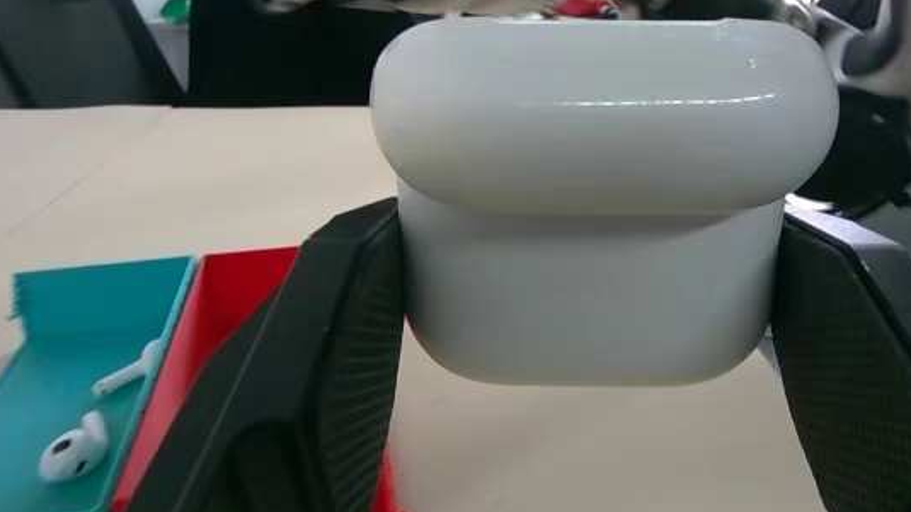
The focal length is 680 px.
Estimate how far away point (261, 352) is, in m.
0.064
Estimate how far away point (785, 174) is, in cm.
7.4
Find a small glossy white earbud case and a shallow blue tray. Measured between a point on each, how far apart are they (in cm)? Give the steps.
Small glossy white earbud case: pixel (603, 193), depth ≈ 7.4 cm
Shallow blue tray: pixel (63, 346), depth ≈ 36.0 cm
Gap in the image plane ≈ 27.7 cm
Depth gap = 36.0 - 7.4 = 28.6 cm
Distance = √(gap in the image plane² + depth gap²) = √(27.7² + 28.6²) = 39.8 cm
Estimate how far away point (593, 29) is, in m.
0.076
